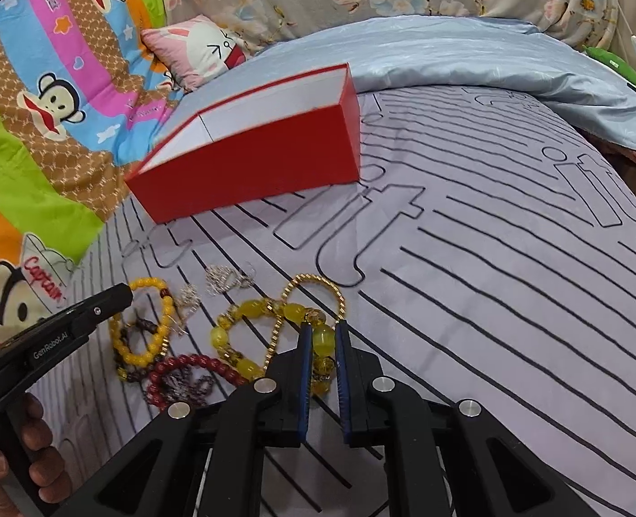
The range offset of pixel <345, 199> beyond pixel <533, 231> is seven centimetres.
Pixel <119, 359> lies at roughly seventeen centimetres from the camera.
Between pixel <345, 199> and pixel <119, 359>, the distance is twenty-two centimetres.
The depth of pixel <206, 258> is twenty-one centimetres.
